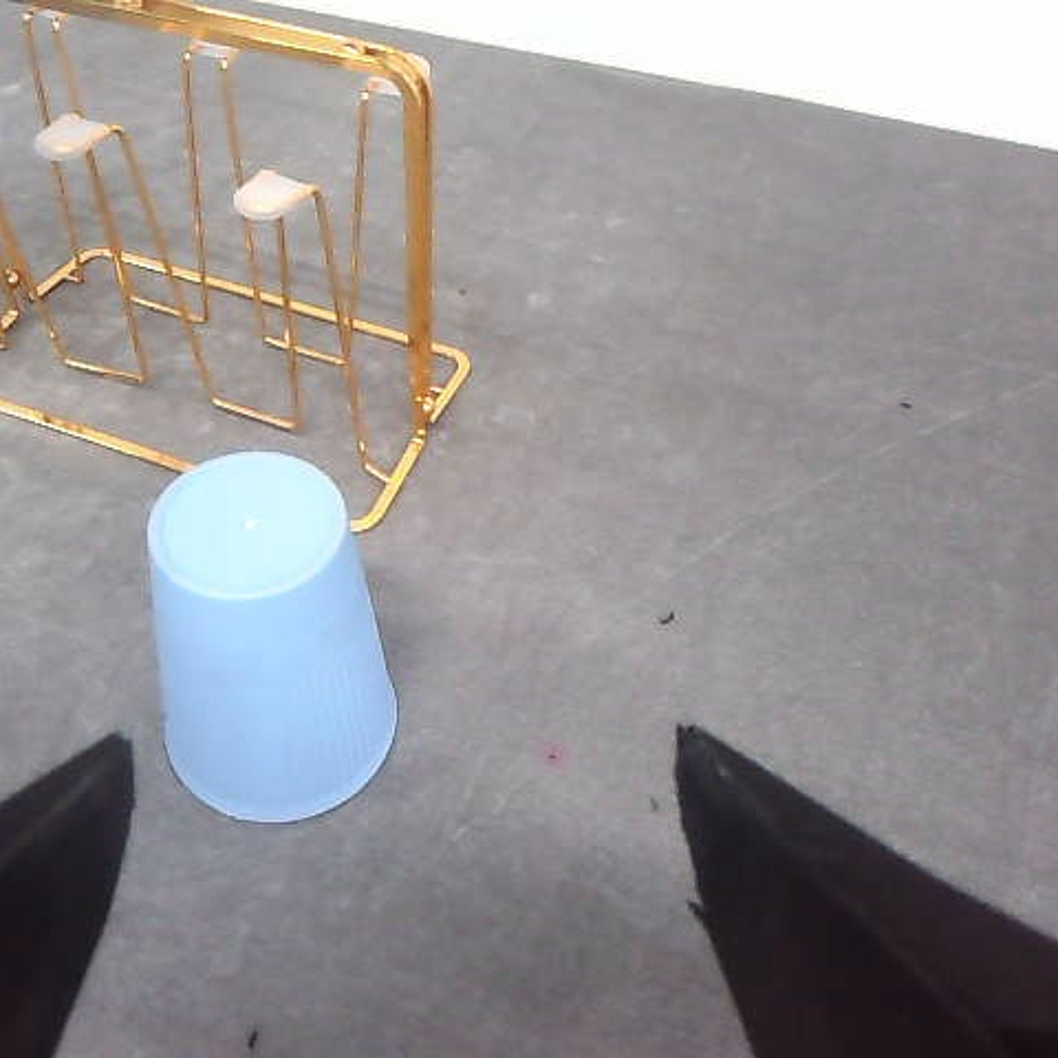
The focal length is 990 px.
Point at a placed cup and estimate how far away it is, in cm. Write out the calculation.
Position in the image: (276, 682)
Endpoints: (158, 648), (375, 625)
Size in pixels = sqrt((375 - 158)^2 + (648 - 625)^2) = 218 px
Real size: about 6.6 cm
Distance from the camera = focal length * real size / size in pixels = 990 * 6.6 / 218 = 30.0 cm
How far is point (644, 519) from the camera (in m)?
0.424
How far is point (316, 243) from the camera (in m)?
0.559
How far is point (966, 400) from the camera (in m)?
0.472
